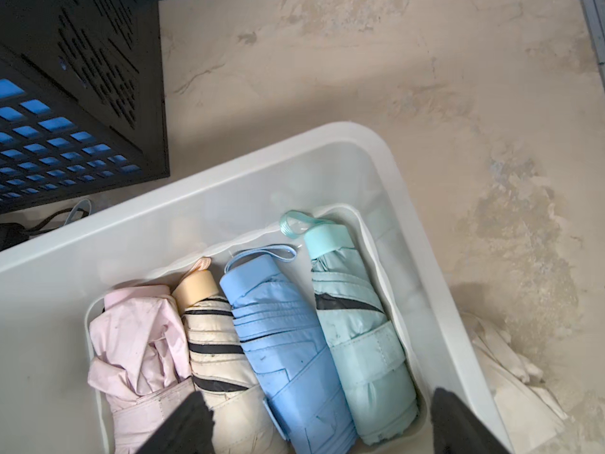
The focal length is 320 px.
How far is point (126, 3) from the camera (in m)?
0.33
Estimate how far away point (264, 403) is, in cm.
24.8
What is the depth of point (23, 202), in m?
0.35
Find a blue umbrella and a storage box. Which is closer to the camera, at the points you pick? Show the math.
Blue umbrella: at (276, 322), depth ≈ 26.1 cm
Storage box: at (12, 438), depth ≈ 21.5 cm
Comparison: 21.5 < 26.1
Answer: storage box
